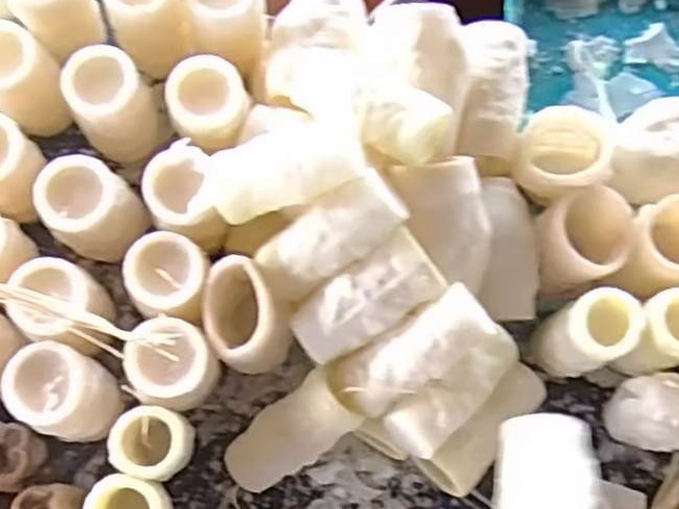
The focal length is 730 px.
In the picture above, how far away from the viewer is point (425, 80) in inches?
22.43

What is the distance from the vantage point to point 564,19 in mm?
713

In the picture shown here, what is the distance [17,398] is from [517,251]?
39.2 centimetres

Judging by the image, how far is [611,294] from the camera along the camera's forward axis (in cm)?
54.2

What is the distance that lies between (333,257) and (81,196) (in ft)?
0.645

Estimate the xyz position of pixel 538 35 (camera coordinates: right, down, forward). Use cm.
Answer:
(18.5, -20.4, 71.2)

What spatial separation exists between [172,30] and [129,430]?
0.338m

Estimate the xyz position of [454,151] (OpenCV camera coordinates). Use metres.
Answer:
(0.094, -0.083, 0.610)

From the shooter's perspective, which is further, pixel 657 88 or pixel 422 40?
pixel 657 88

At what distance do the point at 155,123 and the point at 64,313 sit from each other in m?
0.200

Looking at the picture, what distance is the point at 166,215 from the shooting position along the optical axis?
55.0 centimetres

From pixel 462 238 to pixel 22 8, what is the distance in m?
0.400

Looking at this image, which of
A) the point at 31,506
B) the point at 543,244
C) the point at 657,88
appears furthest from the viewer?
the point at 657,88

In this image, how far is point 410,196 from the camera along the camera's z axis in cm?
56.6

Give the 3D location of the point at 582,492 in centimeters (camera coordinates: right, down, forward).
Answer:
(14.7, 14.4, 44.3)

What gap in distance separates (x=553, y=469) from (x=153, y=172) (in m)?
0.348

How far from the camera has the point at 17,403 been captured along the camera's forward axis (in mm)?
493

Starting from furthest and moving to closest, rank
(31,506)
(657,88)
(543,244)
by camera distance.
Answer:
(657,88), (543,244), (31,506)

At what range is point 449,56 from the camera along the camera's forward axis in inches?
22.69

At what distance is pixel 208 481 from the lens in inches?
23.10

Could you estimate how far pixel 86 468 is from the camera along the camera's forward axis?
58.4 cm

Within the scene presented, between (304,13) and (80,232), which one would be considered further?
(304,13)

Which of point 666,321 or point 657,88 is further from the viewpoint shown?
point 657,88
